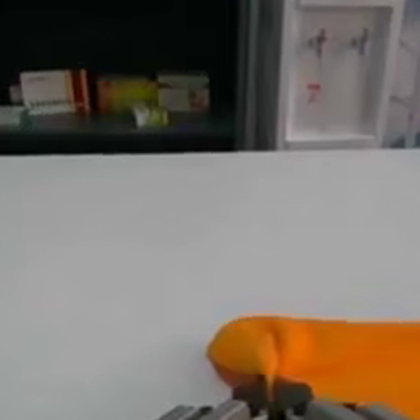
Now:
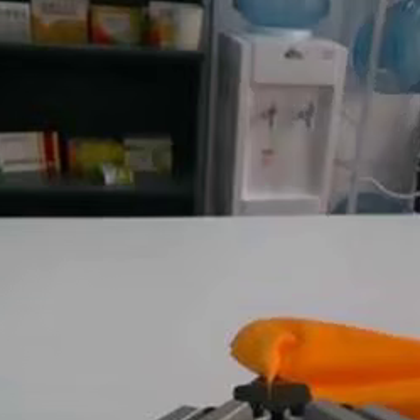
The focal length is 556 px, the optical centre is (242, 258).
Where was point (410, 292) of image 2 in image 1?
out of view
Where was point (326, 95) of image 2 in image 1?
[383, 18]
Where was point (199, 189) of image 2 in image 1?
[240, 132]
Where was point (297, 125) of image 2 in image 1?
[349, 55]
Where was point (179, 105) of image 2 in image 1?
[217, 37]
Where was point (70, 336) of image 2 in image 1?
[42, 315]
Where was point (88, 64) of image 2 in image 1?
out of view
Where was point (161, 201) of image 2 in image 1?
[198, 145]
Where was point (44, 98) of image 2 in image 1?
[71, 33]
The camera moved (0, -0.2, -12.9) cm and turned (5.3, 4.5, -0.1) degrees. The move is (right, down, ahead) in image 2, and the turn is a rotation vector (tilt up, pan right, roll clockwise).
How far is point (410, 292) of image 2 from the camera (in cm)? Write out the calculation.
In image 1: out of view, so can't triangulate
Estimated depth ≈ 48.4 cm
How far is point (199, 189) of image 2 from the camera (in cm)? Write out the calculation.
In image 1: (240, 132)
Lens distortion: small
Without the rotation = (240, 132) rotated by (-5.3, -4.5, 0.1) degrees = (197, 185)
Disparity in y = 185 - 189 = -4 px, too small to triangulate
Estimated depth ≈ 171.5 cm
